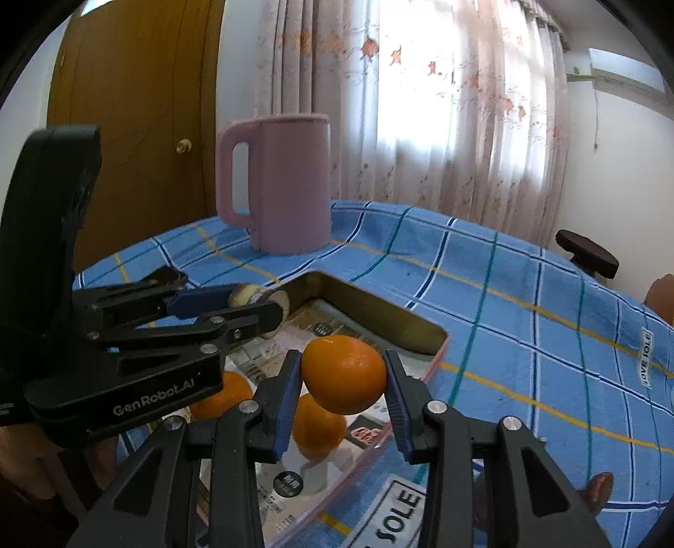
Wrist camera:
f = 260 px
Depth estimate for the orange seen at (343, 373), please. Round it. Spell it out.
ten centimetres
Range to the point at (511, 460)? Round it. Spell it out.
five centimetres
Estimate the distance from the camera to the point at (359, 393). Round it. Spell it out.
ten centimetres
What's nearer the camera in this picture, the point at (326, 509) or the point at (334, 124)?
the point at (326, 509)
